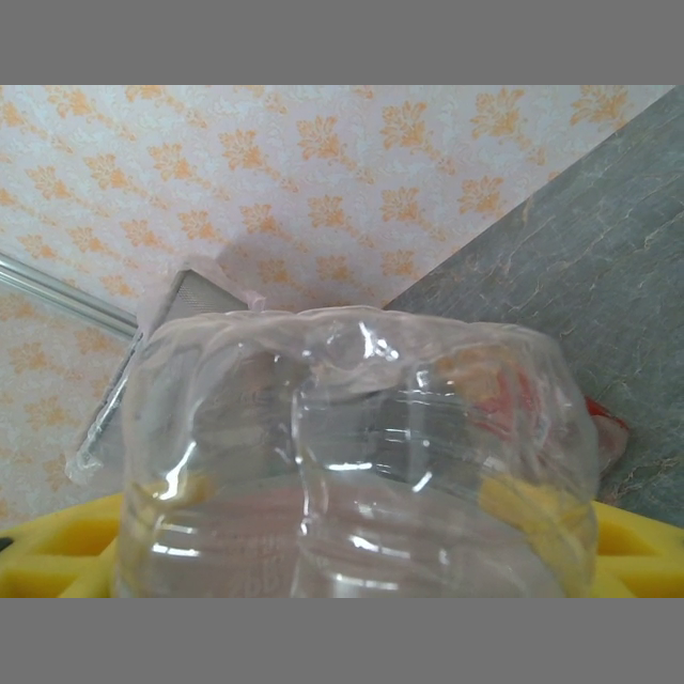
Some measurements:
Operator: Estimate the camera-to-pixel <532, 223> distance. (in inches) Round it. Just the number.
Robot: 18
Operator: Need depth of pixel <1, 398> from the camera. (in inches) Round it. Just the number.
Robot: 24
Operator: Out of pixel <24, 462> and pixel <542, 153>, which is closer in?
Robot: pixel <542, 153>
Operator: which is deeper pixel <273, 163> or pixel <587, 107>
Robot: pixel <273, 163>
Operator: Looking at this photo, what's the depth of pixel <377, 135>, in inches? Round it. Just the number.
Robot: 18
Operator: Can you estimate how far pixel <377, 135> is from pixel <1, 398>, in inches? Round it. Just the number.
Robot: 25
